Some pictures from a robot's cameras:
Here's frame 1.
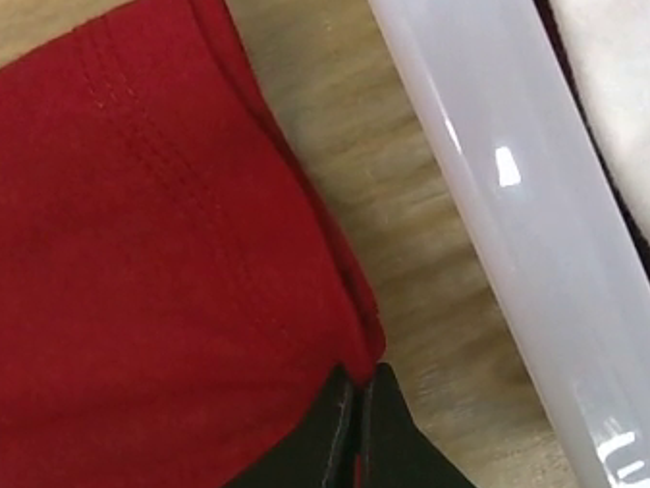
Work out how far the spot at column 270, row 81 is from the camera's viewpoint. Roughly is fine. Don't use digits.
one hundred seventy-two millimetres

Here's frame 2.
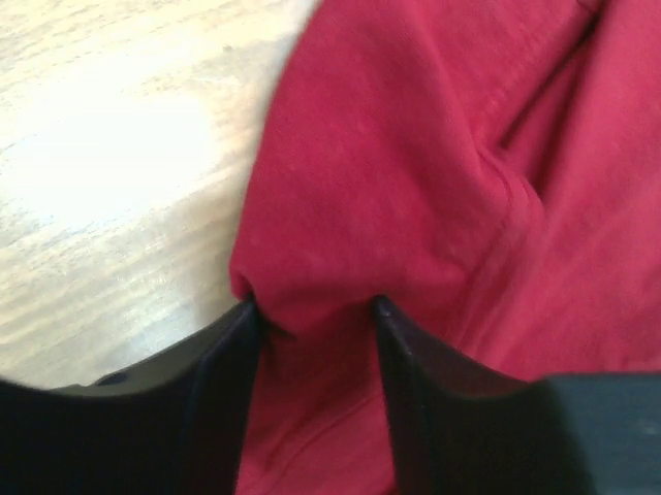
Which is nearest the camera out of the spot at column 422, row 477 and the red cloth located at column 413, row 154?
the spot at column 422, row 477

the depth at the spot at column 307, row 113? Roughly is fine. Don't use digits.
one hundred thirty-six millimetres

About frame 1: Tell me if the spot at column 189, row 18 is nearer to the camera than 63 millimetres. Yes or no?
no

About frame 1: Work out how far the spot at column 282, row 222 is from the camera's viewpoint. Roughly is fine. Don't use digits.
one hundred sixty millimetres

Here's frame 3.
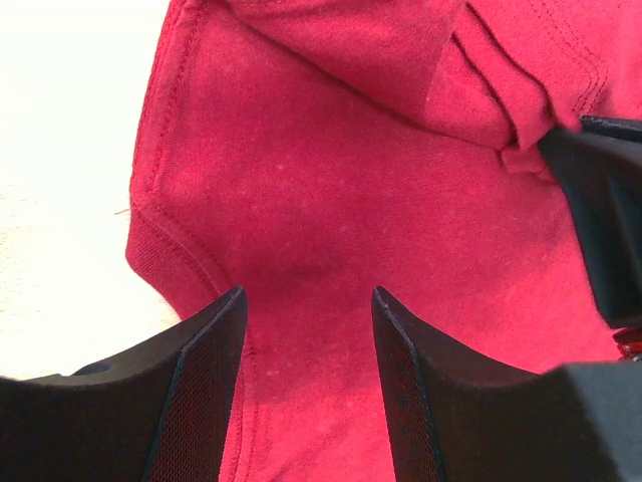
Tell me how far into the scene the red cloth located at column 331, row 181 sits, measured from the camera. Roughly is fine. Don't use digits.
one hundred fifty-nine millimetres

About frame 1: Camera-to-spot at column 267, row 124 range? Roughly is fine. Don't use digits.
one hundred sixty-two millimetres

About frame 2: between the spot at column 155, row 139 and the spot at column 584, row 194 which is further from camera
the spot at column 584, row 194

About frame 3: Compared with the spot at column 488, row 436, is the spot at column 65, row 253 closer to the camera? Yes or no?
no

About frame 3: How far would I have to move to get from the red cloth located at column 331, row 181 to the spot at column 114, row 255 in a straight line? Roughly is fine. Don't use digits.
eighty-nine millimetres

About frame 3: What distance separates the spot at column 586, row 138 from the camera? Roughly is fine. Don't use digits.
one hundred forty-three millimetres

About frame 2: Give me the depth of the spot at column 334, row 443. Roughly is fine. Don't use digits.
one hundred seventy-two millimetres

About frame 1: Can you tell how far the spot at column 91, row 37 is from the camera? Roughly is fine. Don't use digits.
one hundred sixty-one millimetres

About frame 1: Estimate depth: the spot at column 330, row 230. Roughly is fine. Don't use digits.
one hundred sixty-three millimetres

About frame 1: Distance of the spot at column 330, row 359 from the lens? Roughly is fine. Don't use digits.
one hundred fifty-six millimetres

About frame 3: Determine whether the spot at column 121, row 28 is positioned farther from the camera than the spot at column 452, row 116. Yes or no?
no

